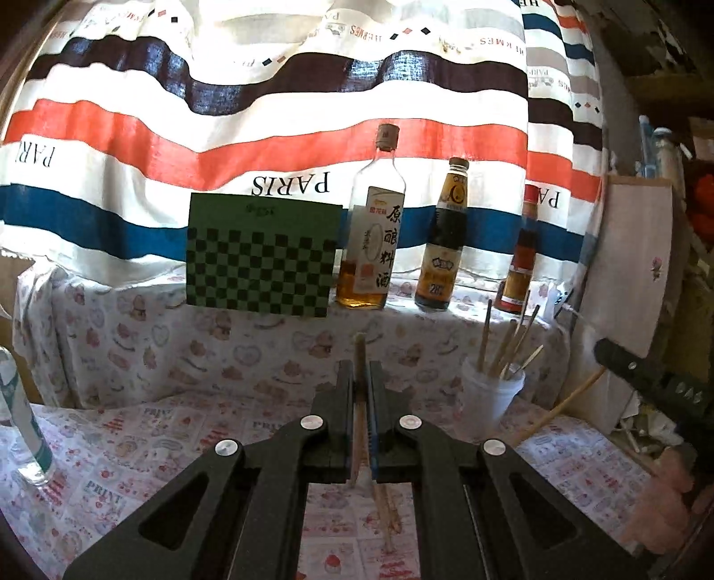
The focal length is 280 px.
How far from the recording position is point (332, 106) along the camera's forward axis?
331mm

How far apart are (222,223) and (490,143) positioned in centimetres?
39.0

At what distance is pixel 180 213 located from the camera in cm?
31.2

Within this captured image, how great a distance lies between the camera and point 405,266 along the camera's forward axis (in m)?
0.43

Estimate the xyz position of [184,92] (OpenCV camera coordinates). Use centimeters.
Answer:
(-25.3, -30.5, 26.0)

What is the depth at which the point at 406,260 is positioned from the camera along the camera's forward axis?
428 millimetres

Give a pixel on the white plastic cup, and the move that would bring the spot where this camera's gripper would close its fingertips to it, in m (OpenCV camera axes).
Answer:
(491, 402), offset (0.181, 0.103, 0.183)

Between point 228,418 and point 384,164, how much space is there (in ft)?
1.28

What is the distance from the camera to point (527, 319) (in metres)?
0.45

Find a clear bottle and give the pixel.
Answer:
[18,424]

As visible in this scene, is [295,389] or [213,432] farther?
[295,389]

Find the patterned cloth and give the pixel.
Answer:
(134,446)

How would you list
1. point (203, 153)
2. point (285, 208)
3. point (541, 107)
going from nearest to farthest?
1. point (285, 208)
2. point (203, 153)
3. point (541, 107)

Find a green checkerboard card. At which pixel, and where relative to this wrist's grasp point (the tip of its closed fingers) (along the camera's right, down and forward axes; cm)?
(263,254), offset (-9.9, -8.2, 15.3)

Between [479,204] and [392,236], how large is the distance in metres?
0.16

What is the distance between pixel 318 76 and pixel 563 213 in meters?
0.48

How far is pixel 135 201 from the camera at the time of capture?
0.26 meters

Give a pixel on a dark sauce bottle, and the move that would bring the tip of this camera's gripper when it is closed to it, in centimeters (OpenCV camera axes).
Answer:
(443,241), offset (13.3, -12.0, 26.1)

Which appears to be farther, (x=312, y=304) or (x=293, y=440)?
(x=312, y=304)

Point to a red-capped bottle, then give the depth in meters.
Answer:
[519, 263], 0.441 meters

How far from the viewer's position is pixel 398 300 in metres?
0.44

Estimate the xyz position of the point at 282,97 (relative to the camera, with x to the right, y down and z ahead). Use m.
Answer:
(-0.095, -0.262, 0.278)

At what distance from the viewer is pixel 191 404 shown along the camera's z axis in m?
0.31
